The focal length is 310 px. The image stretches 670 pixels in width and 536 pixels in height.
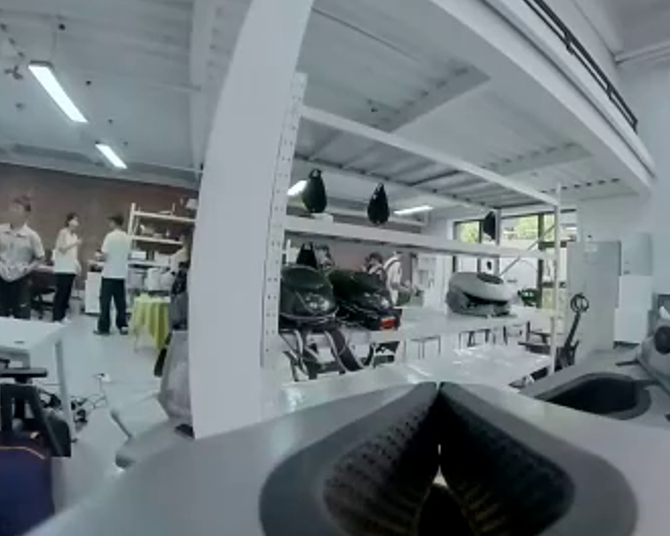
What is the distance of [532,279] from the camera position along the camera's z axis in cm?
512.9

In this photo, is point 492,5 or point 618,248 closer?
point 492,5

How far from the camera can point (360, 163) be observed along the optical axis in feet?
5.573

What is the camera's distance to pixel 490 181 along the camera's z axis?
1620mm

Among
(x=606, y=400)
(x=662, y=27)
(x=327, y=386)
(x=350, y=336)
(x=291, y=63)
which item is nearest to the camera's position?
(x=606, y=400)

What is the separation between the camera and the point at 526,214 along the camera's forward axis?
16.883ft

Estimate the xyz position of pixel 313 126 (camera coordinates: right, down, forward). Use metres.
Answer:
(-0.110, -0.580, 1.223)

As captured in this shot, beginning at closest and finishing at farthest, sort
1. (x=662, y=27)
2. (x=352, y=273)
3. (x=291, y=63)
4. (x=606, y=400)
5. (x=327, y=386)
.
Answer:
1. (x=606, y=400)
2. (x=291, y=63)
3. (x=352, y=273)
4. (x=327, y=386)
5. (x=662, y=27)

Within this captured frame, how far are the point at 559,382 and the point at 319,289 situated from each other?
109.8 cm

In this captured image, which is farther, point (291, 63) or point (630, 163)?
point (630, 163)

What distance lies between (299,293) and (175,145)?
15.076 ft

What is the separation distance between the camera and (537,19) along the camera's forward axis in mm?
1380

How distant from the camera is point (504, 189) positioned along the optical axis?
5.790 feet

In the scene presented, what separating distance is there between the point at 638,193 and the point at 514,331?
3.028 m

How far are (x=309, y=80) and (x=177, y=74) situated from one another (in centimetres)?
132.5

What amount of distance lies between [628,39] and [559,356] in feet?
17.828

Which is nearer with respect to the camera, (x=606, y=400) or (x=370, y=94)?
(x=606, y=400)

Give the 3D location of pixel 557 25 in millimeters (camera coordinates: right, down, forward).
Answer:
(2131, -2529, 1988)

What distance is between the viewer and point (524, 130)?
2735 millimetres

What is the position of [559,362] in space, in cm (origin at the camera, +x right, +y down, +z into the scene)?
(182.6, 87.6, 210.3)

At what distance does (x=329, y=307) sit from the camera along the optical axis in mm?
1240

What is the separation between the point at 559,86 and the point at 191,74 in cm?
303.6

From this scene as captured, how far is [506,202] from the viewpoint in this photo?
2.130m
